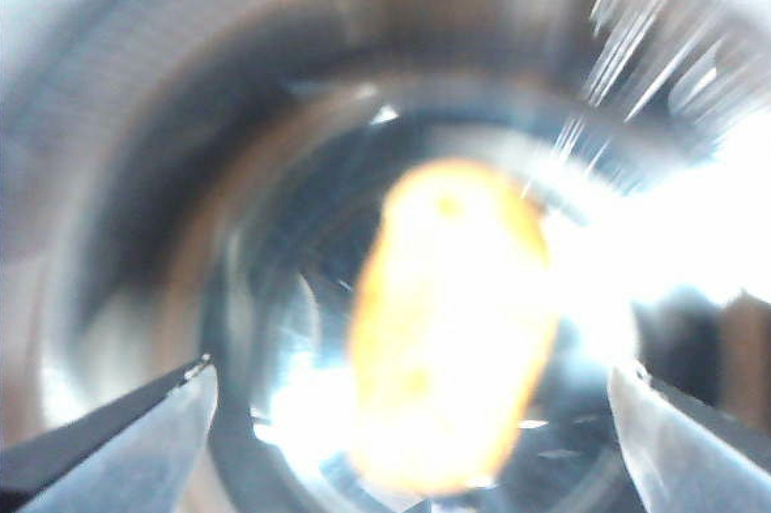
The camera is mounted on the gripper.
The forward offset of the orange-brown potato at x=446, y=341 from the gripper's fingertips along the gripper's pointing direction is 2.2 centimeters.
